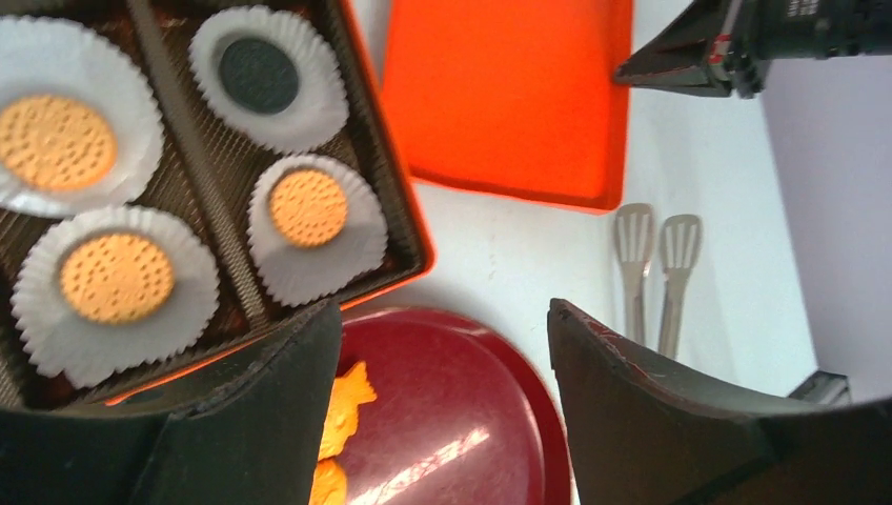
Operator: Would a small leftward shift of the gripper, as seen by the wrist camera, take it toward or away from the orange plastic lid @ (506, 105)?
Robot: Away from.
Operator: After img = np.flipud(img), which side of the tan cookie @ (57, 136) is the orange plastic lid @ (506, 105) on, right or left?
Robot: Right.
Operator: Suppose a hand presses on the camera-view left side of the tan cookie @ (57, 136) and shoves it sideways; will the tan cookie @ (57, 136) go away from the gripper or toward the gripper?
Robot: Toward the gripper.
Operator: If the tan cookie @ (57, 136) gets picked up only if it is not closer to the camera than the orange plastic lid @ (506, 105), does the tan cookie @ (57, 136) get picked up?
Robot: No.
